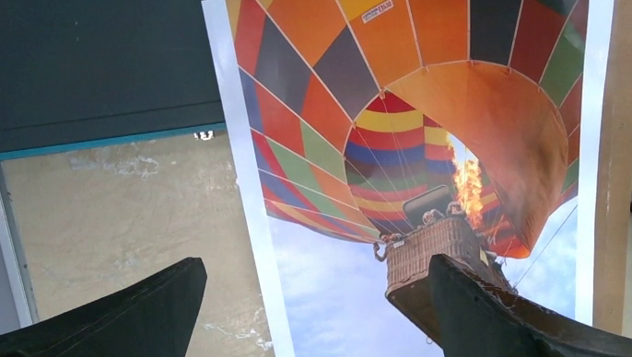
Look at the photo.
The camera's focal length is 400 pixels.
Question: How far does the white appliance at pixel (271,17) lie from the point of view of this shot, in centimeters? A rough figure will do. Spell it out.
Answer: white appliance not found

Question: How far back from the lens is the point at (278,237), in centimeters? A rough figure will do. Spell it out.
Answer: thirty-two centimetres

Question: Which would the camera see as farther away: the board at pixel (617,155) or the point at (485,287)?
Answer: the board at pixel (617,155)

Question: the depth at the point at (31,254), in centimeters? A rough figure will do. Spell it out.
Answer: thirty-five centimetres

